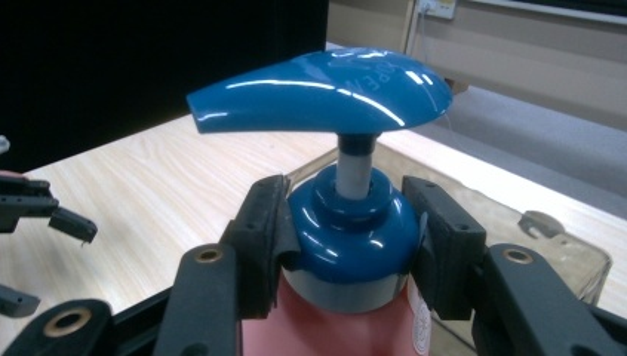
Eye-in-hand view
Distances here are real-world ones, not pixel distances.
The Euclidean distance from the spot at pixel (491,94) to the spot at pixel (255,273) measures 2.66 meters.
The depth at the spot at pixel (387,319) is 0.08 meters.
Of the spot at pixel (589,192) and the spot at pixel (255,273), nearest the camera position is the spot at pixel (255,273).
The distance from the camera to the spot at pixel (111,137) is 1.01 meters.
The Euclidean distance from the spot at pixel (257,284) to the spot at pixel (111,137) measures 1.14 meters.
The nearer to the camera, of the spot at pixel (491,94) and the spot at pixel (257,284), is the spot at pixel (257,284).
The estimated distance from the spot at pixel (267,295) to the spot at pixel (387,319) is 0.03 meters.
The spot at pixel (267,295) has a depth from the camera of 0.07 meters.
